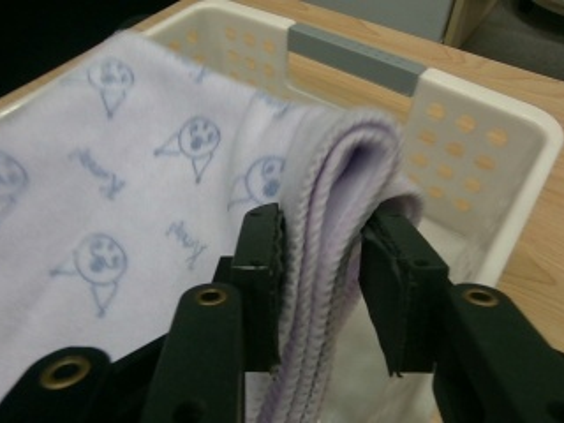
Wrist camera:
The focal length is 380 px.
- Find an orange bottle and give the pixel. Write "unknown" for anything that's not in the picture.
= unknown
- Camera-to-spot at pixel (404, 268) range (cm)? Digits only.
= 7.4
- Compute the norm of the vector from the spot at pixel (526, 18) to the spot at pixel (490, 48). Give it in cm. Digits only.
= 26.7
